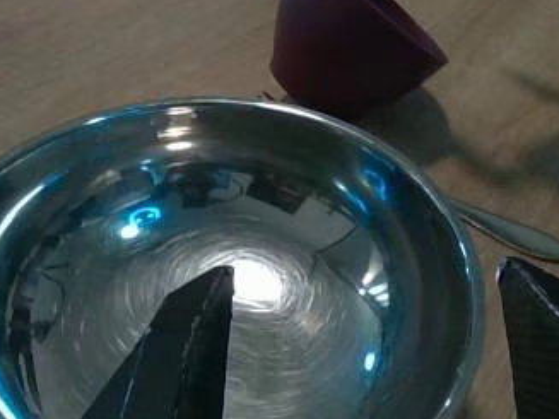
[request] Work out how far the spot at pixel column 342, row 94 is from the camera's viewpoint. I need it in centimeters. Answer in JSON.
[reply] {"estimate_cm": 37.2}
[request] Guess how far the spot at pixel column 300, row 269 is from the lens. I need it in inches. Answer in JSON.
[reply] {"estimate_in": 10.4}
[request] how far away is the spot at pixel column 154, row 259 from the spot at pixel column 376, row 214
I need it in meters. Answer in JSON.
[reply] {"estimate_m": 0.084}
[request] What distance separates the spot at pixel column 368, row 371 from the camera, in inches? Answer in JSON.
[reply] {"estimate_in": 9.1}
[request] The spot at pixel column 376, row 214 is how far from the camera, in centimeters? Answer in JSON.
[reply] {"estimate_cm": 26.0}
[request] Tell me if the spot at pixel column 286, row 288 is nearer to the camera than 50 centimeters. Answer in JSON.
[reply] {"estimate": true}
